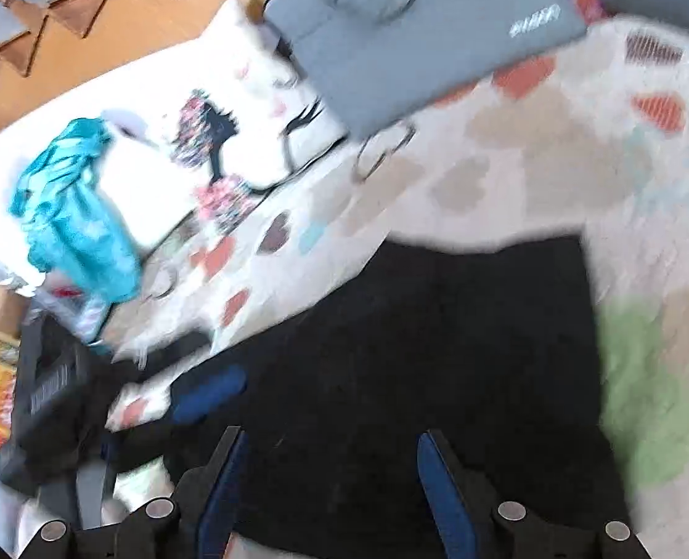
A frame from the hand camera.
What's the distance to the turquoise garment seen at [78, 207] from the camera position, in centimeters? 66.7 cm, roughly.
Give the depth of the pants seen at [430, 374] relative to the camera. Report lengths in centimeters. Approximately 18.8 cm.
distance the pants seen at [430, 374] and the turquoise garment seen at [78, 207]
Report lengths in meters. Around 0.820 m.
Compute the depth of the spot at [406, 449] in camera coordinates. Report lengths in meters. The spot at [406, 449] sits about 0.170 m away.
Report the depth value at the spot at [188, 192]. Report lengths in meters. Roughly 0.643 m from the viewpoint.
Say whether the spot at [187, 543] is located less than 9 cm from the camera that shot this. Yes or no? Yes.
